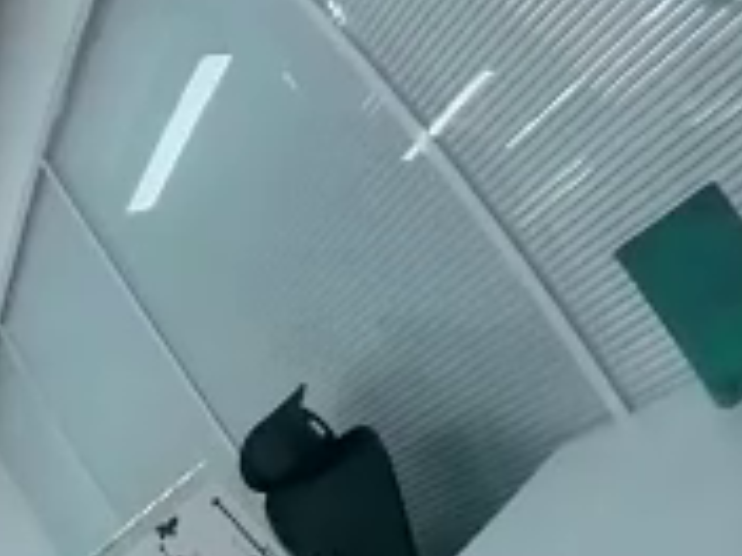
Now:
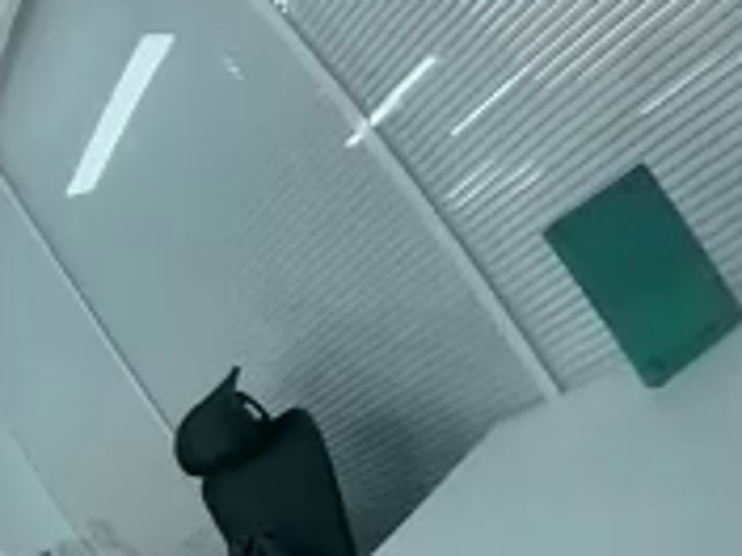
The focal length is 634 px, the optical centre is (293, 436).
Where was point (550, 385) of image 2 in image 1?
[617, 403]
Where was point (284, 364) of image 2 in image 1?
[349, 381]
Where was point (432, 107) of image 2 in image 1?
[489, 118]
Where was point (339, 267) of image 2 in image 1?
[405, 285]
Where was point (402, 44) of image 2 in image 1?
[459, 56]
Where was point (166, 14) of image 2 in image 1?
[226, 34]
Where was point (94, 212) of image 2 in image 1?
[157, 228]
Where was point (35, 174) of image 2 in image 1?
[99, 192]
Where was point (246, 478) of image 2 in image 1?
[311, 494]
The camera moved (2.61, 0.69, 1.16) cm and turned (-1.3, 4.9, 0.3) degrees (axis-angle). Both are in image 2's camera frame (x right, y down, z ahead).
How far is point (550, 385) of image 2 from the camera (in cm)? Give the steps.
Same point in image 1: (617, 403)
Lens distortion: too large to triangulate
Estimated depth ≈ 113.4 cm
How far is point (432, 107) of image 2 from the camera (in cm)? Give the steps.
Same point in image 1: (489, 118)
Lens distortion: too large to triangulate
Estimated depth ≈ 105.6 cm
